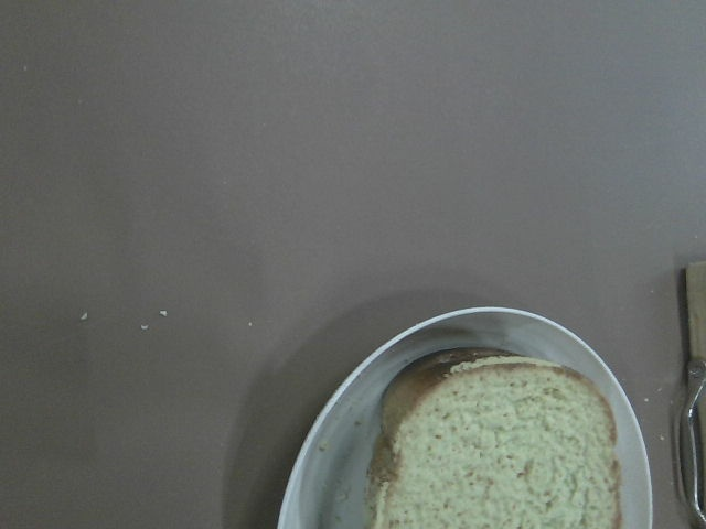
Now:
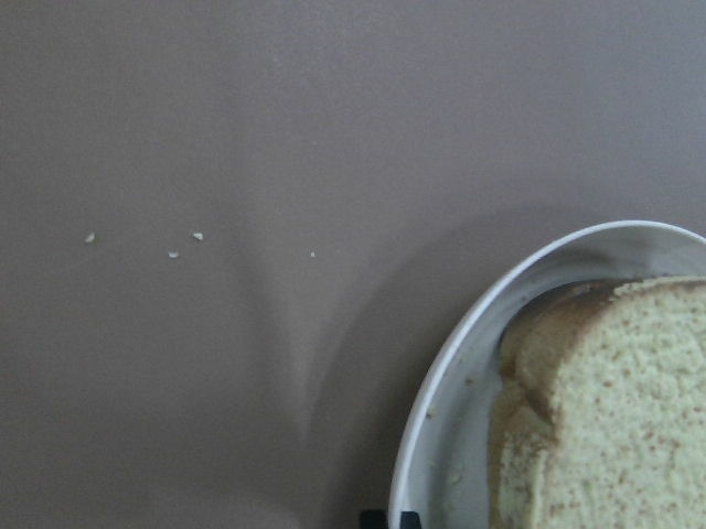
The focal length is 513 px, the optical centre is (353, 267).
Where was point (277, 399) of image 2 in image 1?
[213, 432]
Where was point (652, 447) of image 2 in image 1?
[471, 483]
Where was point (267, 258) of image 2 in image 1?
[212, 330]
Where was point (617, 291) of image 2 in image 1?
[452, 369]
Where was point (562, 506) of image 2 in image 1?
[398, 522]
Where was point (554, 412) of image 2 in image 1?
[395, 455]
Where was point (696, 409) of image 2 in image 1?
[509, 456]
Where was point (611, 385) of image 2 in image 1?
[441, 437]
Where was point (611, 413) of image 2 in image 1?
[439, 457]
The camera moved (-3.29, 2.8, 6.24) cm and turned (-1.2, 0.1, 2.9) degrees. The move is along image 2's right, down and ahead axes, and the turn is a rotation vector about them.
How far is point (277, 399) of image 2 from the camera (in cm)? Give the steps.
Same point in image 1: (213, 432)
Lens distortion: small
Corrected for the turn = (213, 432) rotated by (1.2, -0.1, -2.9) degrees = (221, 427)
Parallax in x = 221 - 277 = -56 px
Pixels from centre = 221 - 353 = -132 px
Depth = (focal length · move right - pixels from centre · move ahead) / parallax = (513 · (-3.29) - (-132) · 6.24) / (-56) = (-1687.77 - (-823.68)) / (-56) = -864.09 / (-56) = 15.4 cm
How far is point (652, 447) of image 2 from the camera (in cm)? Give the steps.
Same point in image 1: (471, 483)
Lens distortion: small
Corrected for the turn = (471, 483) rotated by (1.2, -0.1, -2.9) degrees = (479, 464)
Parallax in x = 479 - 652 = -173 px
Pixels from centre = 479 - 353 = 126 px
Depth = (focal length · move right - pixels from centre · move ahead) / parallax = (513 · (-3.29) - 126 · 6.24) / (-173) = (-1687.77 - 786.24) / (-173) = -2474.01 / (-173) = 14.3 cm
